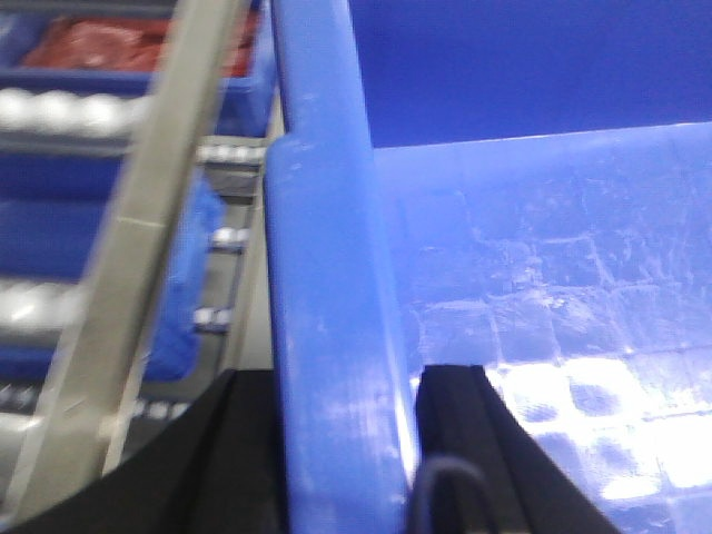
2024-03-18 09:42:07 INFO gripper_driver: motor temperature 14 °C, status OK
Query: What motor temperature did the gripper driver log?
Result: The gripper driver logged a motor temperature of 14 °C.
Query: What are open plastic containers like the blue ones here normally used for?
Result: They're normally used for storing and carrying items.
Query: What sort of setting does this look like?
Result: An industrial area with metal rails and rollers.
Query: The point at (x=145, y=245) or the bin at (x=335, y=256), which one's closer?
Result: the bin
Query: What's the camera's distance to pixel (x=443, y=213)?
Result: 293 millimetres
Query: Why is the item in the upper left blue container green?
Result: It's actually red, not green.
